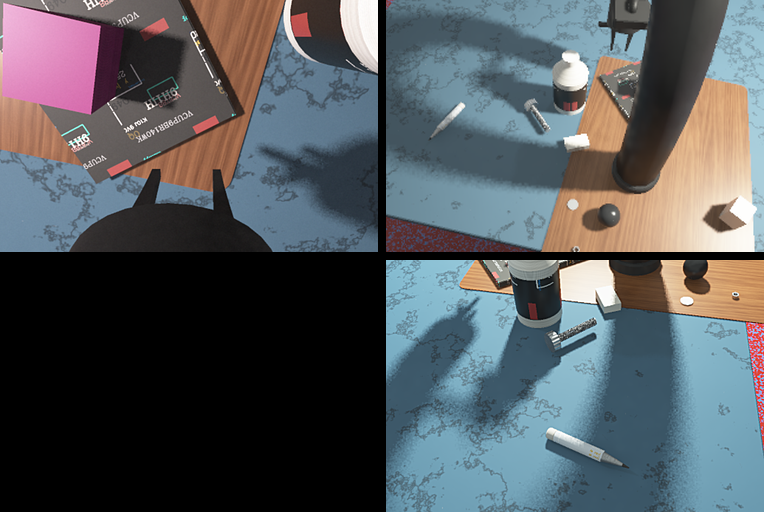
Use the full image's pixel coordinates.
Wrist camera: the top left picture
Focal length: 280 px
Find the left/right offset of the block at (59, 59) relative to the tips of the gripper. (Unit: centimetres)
6.6 cm left.

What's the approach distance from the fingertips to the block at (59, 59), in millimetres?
25 mm.

